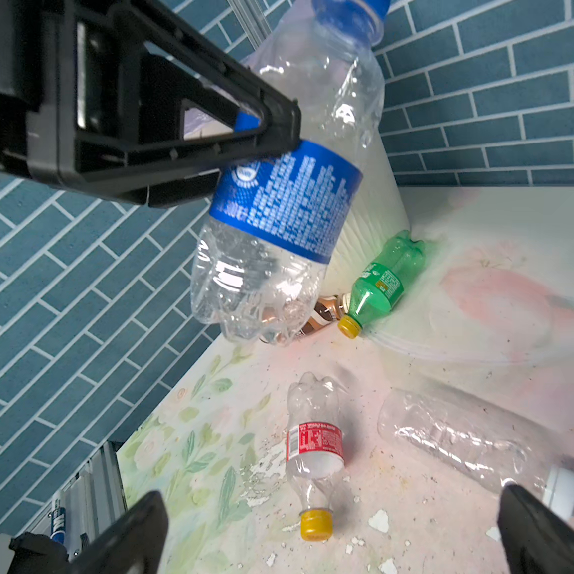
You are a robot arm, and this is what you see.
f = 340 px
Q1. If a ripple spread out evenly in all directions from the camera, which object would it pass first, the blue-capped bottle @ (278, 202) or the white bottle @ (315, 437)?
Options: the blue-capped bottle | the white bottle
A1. the blue-capped bottle

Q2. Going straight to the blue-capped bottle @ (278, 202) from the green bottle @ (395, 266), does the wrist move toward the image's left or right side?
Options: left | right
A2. left

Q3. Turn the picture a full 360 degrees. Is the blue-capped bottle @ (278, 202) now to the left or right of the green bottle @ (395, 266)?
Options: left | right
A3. left

